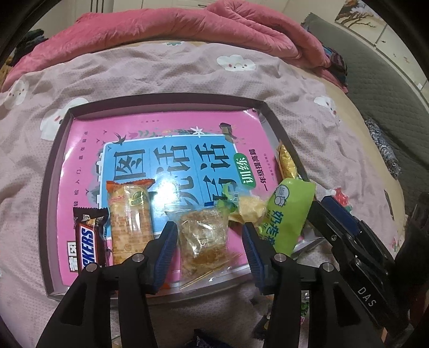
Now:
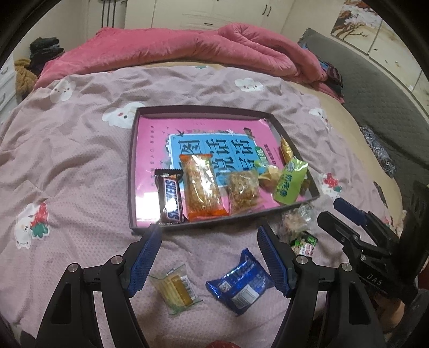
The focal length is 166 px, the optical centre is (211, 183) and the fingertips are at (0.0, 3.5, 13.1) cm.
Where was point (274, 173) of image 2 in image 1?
[249, 213]
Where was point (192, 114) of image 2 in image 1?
[143, 108]
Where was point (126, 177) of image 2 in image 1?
[39, 219]
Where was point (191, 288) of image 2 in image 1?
out of view
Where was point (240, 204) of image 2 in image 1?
[197, 269]
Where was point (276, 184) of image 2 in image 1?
[257, 227]
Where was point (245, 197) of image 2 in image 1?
[203, 260]
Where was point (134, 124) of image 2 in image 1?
[60, 134]
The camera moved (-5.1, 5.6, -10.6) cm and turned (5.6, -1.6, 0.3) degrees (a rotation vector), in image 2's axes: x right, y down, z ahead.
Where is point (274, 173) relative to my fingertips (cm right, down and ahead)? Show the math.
Same point in image 1: (249, 213)
Lens distortion: small
With the camera's turn undone = (249, 213) rotated by (-5.6, 1.6, -0.3) degrees = (255, 230)
Disparity in y = 230 − 173 = 57 px
Pixels from centre = 230 − 183 = 47 px
Depth = (focal length × move down − pixels from centre × move ahead) / disparity = (166 × 5.6 − 47 × (-10.6)) / 57 = (929.6 − (-498.2)) / 57 = 1427.8 / 57 = 25.0 cm
Right of the camera ≈ 10.0 cm
Down from the camera ≈ -1.5 cm
Offset = (right, down, depth) − fingertips = (10.0, -1.5, 25.0) − (0.0, 3.5, 13.1) = (10.0, -5.0, 11.9) cm
Between the fingers? no
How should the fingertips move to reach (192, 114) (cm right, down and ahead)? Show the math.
Same point in image 1: (143, 108)
Lens distortion: too large to triangulate
Depth ≈ 31.5 cm
Right of the camera ≈ -3.9 cm
Down from the camera ≈ -14.0 cm
Offset = (right, down, depth) − fingertips = (-3.9, -14.0, 31.5) − (0.0, 3.5, 13.1) = (-3.9, -17.5, 18.4) cm
Between the fingers? no
